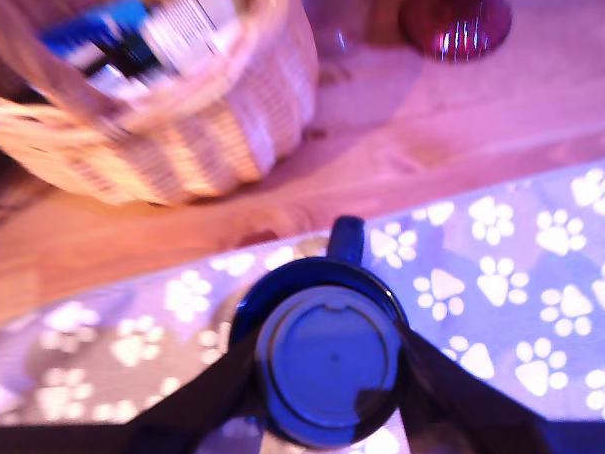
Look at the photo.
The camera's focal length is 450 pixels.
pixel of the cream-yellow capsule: Not in frame
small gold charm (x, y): Not found
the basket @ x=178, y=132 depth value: 0.24 m
